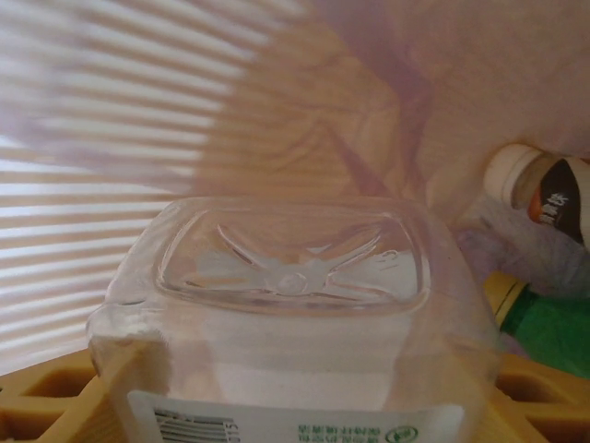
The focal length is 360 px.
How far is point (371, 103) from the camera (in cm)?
11.3
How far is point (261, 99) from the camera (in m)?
0.096
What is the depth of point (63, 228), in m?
0.089
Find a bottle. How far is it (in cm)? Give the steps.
Pixel: (544, 184)
Edges: (532, 220), (562, 158)
Apparent size = √((562 - 532)² + (220 - 158)²) = 69 px
Real size ≈ 3.3 cm
Distance = focal length × real size / apparent size = 360 × 3.3 / 69 = 17.2 cm
